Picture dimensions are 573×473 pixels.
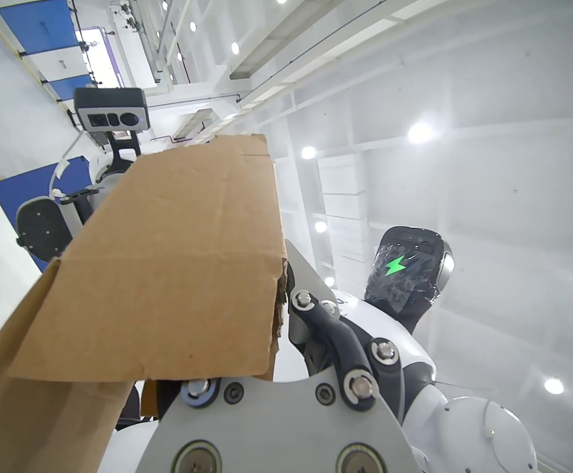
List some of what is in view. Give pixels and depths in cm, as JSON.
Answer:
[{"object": "carton", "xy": [167, 270], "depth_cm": 6.6}]

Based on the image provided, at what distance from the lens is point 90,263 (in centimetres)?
6.5

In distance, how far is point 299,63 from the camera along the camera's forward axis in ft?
15.806

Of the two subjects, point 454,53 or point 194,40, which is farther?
point 194,40

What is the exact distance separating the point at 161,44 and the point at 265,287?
805.5 centimetres

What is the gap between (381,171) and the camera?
537.8cm

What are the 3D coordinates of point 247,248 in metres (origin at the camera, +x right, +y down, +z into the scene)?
(-0.013, 0.004, 0.073)

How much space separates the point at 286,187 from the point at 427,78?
4.433 metres

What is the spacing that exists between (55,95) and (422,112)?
7982mm

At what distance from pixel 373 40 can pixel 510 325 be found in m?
6.451

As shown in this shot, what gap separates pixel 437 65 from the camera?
4047 millimetres

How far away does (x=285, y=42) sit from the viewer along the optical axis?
16.899 ft

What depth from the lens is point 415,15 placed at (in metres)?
3.820

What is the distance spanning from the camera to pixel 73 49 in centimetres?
340.8

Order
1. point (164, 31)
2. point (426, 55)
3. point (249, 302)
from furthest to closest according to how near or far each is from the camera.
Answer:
1. point (164, 31)
2. point (426, 55)
3. point (249, 302)

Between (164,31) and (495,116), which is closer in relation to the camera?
(495,116)

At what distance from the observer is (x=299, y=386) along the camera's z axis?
6.1 cm

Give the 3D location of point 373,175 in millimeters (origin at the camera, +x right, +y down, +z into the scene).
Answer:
(2208, -1556, 5563)
